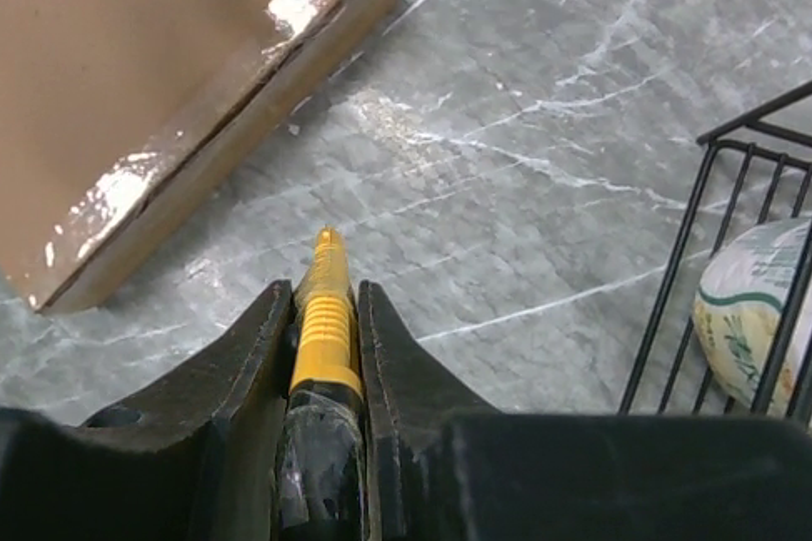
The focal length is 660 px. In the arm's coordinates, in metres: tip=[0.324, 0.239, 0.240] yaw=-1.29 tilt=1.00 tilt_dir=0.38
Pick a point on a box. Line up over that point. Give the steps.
Box: pixel (104, 54)
Going straight down, the gripper lands at: (323, 298)
Error right in the image: about -0.151 m
Error up in the image: about 0.125 m
Image right, in the arm's axes = (cos(yaw), sin(yaw)) = (cos(-1.29), sin(-1.29)) = (0.277, -0.961)
Image up, in the arm's axes = (-sin(yaw), cos(yaw)) = (0.961, 0.277)
Move = error right * image right + error up * image up = -0.151 * (0.277, -0.961) + 0.125 * (0.961, 0.277) = (0.078, 0.180) m
Goal = tip + move = (0.324, 0.239) + (0.078, 0.180) = (0.402, 0.419) m
Distance to move = sqrt(0.078^2 + 0.180^2) = 0.196 m
Lined up to begin with (within 0.02 m)? 0.196 >= 0.02, so no
